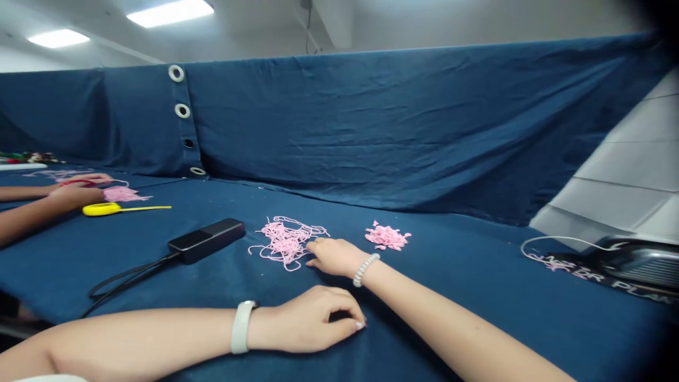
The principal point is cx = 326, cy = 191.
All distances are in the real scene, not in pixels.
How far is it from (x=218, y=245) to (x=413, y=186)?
0.645 meters

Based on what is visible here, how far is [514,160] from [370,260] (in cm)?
67.0

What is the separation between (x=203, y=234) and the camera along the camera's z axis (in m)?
0.345

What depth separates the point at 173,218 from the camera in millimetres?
479

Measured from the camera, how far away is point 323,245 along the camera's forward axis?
309 millimetres

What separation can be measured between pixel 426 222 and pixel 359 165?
36.2 centimetres

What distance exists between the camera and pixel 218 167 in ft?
2.832

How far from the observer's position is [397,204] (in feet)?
2.158

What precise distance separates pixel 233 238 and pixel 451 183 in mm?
723

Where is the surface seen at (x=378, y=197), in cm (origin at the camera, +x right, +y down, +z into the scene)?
(21.1, 3.5, 67.8)

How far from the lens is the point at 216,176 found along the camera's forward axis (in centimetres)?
90.8

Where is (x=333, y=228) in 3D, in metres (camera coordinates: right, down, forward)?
(0.022, 0.149, 0.492)

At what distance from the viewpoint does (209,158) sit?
84.6cm

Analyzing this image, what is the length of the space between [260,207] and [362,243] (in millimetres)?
384

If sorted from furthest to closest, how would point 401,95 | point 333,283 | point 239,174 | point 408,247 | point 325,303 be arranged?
point 239,174 > point 401,95 > point 408,247 > point 333,283 > point 325,303

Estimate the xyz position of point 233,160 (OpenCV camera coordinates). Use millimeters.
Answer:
(-450, -192, 812)

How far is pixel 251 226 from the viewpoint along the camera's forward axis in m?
0.467

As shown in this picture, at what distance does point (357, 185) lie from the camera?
2.326ft

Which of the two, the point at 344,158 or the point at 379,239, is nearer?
the point at 379,239

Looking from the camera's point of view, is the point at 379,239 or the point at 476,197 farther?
the point at 476,197

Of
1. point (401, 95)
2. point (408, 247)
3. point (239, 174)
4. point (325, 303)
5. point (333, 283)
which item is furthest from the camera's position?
point (239, 174)

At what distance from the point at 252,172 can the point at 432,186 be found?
2.567ft

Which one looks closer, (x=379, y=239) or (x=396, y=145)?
(x=379, y=239)
